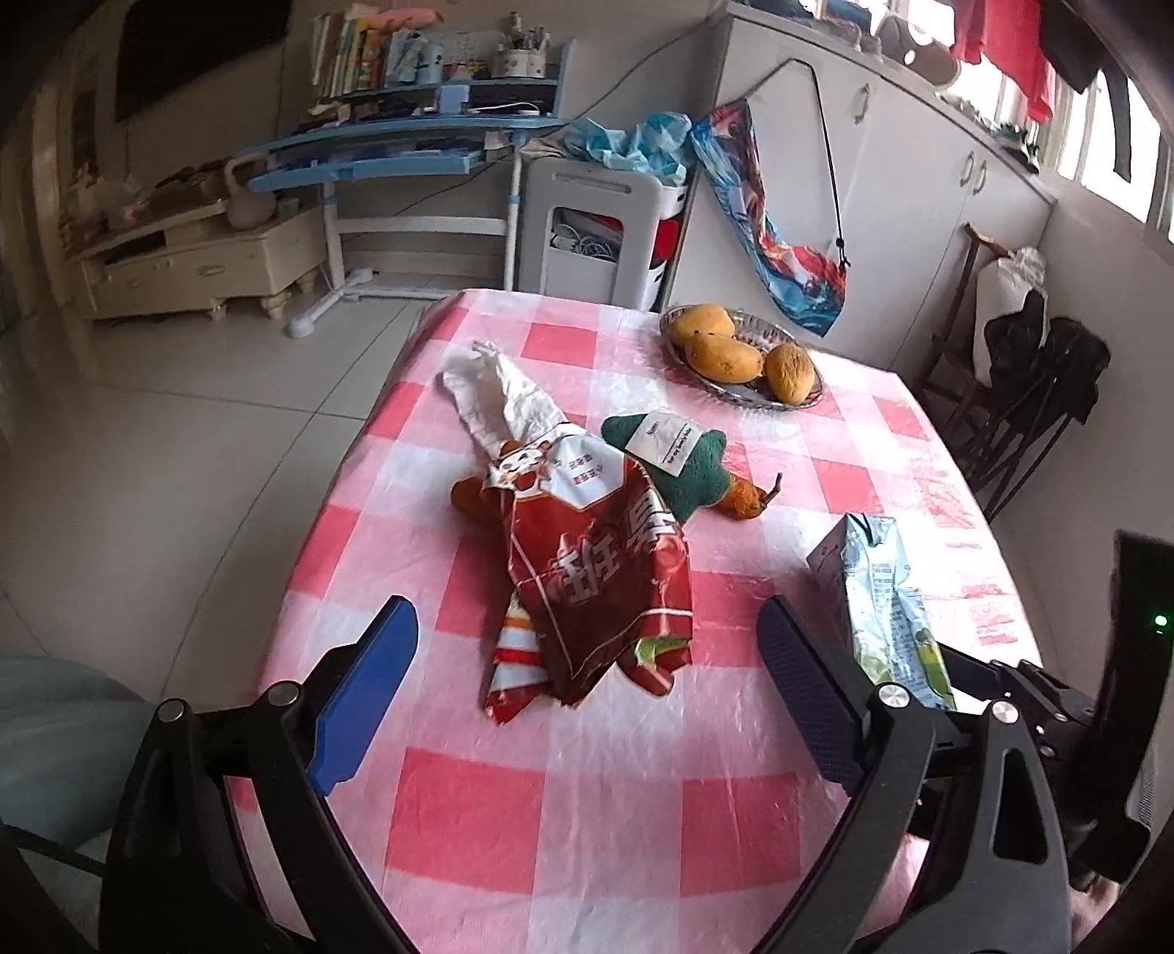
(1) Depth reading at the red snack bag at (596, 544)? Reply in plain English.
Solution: The camera sees the red snack bag at (596, 544) at a depth of 0.189 metres.
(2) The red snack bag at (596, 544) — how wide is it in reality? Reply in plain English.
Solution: The true width of the red snack bag at (596, 544) is 0.073 metres.
